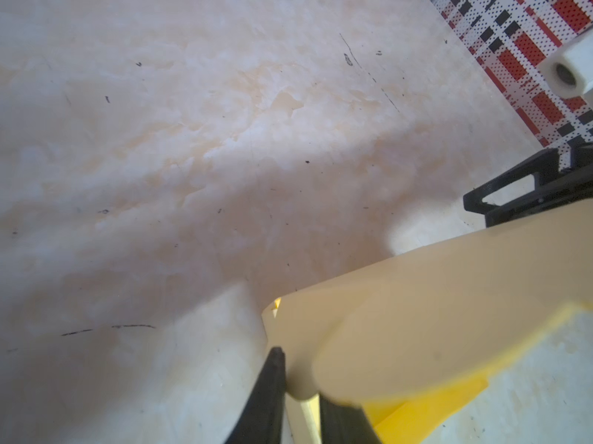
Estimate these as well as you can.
In this image, the depth of the surface at (170, 16) is roughly 26.6 cm.
From the viewpoint of this photo, the surface at (396, 77) is 38.3 cm away.
For the surface at (359, 61) versus the surface at (21, 374), the deeper object is the surface at (359, 61).
Measured from the camera, the surface at (91, 366) is 14.9 cm away.
The distance between the lens and the surface at (149, 423) is 14.9 cm.
